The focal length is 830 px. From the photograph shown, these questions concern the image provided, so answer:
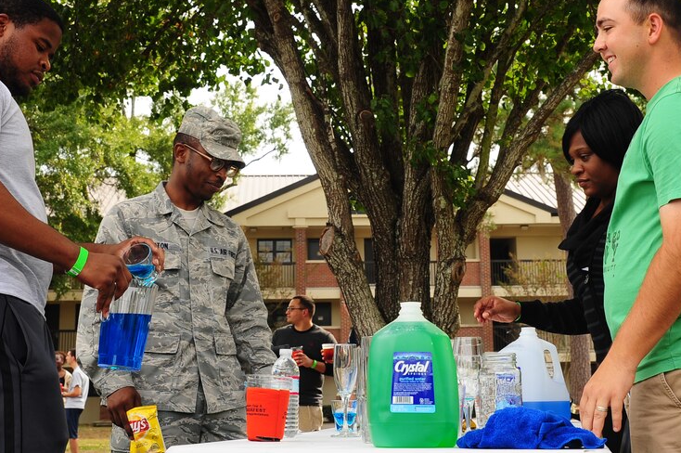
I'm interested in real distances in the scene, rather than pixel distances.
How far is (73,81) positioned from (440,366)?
9230 mm

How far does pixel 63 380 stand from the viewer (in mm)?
18656

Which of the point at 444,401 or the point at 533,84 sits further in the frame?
the point at 533,84

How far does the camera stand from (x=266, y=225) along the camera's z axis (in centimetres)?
3618

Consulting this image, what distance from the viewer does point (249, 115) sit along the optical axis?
98.7 ft

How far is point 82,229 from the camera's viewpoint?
22077 mm

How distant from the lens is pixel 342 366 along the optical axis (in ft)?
9.56

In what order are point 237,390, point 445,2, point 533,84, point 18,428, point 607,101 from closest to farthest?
point 18,428, point 607,101, point 237,390, point 445,2, point 533,84

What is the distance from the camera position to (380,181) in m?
7.40

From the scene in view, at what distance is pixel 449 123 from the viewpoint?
6.91 metres

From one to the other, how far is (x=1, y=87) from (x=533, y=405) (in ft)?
7.14

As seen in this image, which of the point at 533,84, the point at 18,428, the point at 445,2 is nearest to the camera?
the point at 18,428

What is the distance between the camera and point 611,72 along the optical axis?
2.60m

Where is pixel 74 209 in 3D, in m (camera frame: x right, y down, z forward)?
(-7.09, -0.46, 21.96)

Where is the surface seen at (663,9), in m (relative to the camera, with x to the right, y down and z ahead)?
(0.97, -0.65, 2.50)

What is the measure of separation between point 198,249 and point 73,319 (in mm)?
35205

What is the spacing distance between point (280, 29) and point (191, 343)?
13.5 feet

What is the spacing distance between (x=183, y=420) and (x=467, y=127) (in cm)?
474

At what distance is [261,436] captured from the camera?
2.49 metres

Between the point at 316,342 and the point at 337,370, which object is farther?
the point at 316,342

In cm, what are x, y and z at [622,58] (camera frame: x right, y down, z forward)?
(86, -52, 254)

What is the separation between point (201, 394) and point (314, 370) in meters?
6.69

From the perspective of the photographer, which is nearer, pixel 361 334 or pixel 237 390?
pixel 237 390
